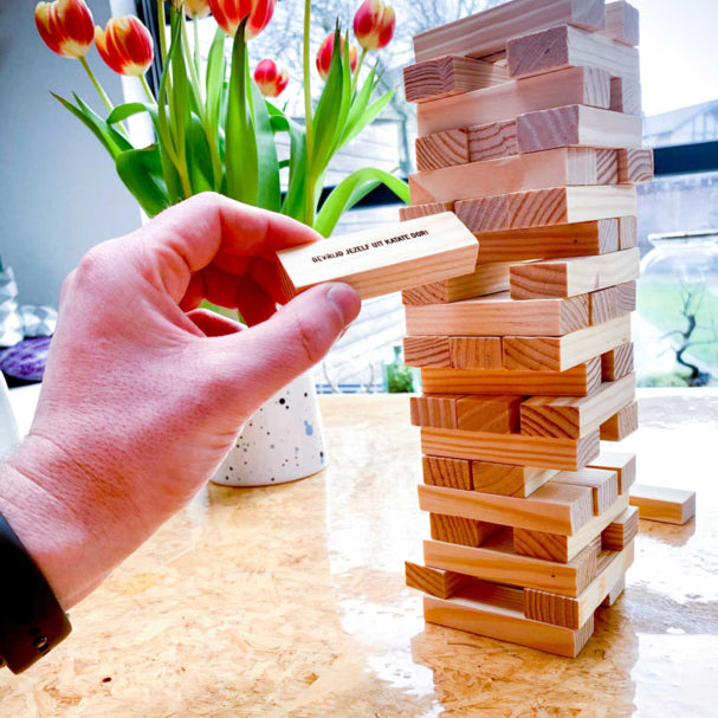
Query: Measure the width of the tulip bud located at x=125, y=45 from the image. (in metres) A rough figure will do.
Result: roughly 0.04 metres
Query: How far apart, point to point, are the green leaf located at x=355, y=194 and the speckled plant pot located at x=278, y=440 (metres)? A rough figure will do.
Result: roughly 0.25 metres
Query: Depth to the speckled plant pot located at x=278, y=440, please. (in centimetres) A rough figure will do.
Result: roughly 97 centimetres
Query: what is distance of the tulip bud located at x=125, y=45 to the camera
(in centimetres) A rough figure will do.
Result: roughly 91 centimetres
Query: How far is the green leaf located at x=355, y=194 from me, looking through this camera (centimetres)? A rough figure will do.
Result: roughly 104 centimetres
